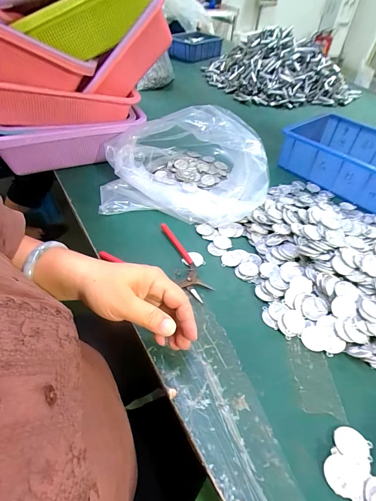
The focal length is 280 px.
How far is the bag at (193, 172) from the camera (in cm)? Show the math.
Opposite edges: (100, 187), (268, 186)
Physical size: about 31.6 cm
Apparent size = sqrt((268 - 100)^2 + (187 - 186)^2) = 168 px
Distance = focal length * physical size / apparent size = 280 * 31.6 / 168 = 52.7 cm
